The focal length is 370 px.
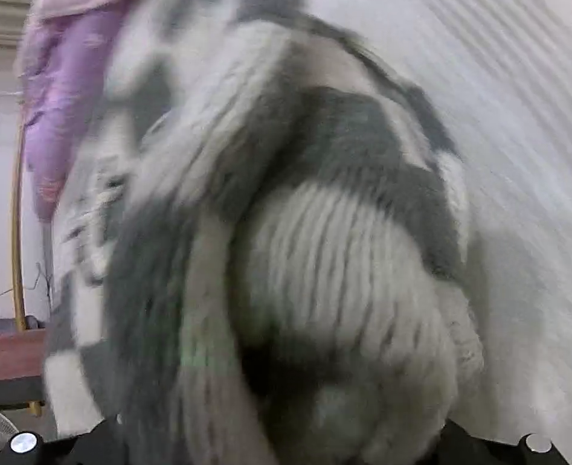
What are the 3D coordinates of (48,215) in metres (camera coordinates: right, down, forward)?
(-0.738, -0.064, 0.996)

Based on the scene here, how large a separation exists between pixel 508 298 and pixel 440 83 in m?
0.102

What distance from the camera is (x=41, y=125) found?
80.9 centimetres

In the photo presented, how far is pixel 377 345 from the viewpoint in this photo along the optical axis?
0.060 meters

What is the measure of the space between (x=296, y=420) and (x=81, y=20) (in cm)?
81.8

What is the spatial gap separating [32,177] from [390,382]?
1163 millimetres

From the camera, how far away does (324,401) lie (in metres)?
0.061

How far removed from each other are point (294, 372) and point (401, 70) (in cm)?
16.5

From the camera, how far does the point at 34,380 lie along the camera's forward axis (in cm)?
127.4

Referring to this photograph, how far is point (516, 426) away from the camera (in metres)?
0.119

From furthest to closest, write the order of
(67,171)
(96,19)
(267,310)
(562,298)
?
1. (67,171)
2. (96,19)
3. (562,298)
4. (267,310)

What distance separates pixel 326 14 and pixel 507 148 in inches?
5.69

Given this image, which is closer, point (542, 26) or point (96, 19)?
point (542, 26)

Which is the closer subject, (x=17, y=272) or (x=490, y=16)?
(x=490, y=16)

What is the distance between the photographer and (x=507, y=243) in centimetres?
13.3

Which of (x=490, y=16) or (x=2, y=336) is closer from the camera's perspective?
(x=490, y=16)

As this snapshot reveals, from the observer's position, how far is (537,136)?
0.409 feet

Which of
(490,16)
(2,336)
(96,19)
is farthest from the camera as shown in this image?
(2,336)

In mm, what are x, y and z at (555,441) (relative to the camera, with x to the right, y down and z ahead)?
(111, 81, 104)

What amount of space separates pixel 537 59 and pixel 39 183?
1125 millimetres

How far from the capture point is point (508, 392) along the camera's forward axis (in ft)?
0.406

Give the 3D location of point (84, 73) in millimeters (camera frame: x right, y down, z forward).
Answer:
(-424, -347, 665)

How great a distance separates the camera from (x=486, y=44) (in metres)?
0.140
